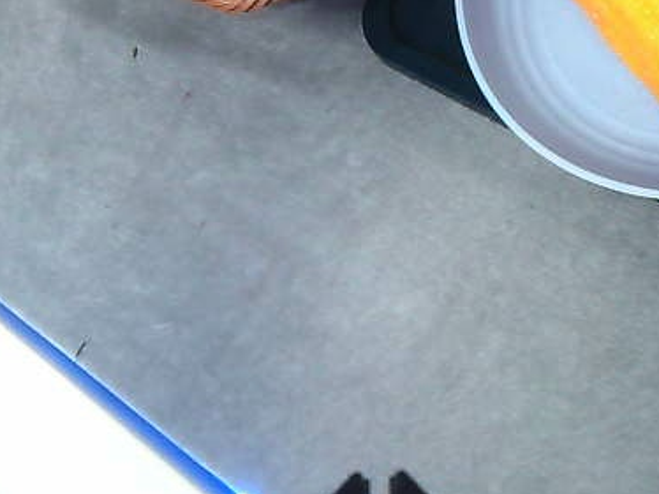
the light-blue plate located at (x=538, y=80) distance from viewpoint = 0.326 metres
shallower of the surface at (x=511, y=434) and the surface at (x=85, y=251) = the surface at (x=511, y=434)
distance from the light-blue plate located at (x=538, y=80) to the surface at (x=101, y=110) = 0.232 metres
